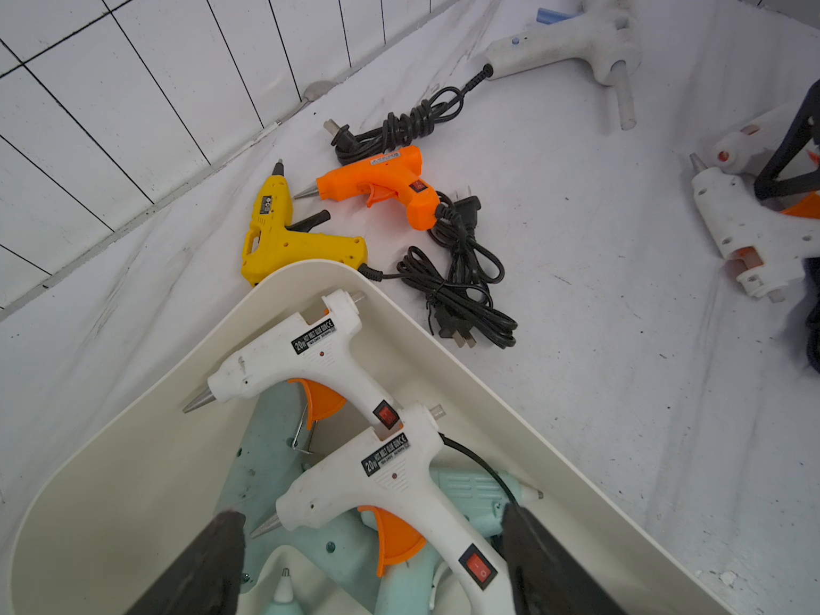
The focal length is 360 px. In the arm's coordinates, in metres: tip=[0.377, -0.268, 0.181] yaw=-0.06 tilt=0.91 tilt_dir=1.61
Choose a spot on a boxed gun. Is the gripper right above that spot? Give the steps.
Boxed gun: at (331, 492)
Where the gripper would land: (384, 509)
Gap right in the picture ≈ -0.027 m
Gap up in the picture ≈ 0.007 m
Picture right, in the arm's axes = (cos(yaw), sin(yaw)) = (cos(-0.06), sin(-0.06)) = (0.998, -0.060)
Picture up, in the arm's axes = (-sin(yaw), cos(yaw)) = (0.060, 0.998)
Move = gap right × picture right + gap up × picture up = -0.027 × (0.998, -0.060) + 0.007 × (0.060, 0.998) = (-0.027, 0.009) m
Goal = tip + move = (0.377, -0.268) + (-0.027, 0.009) = (0.350, -0.259) m
Distance to move = √((-0.027)² + 0.009²) = 0.028 m
Lined up (within 0.02 m)? 0.028 ≥ 0.02, so no
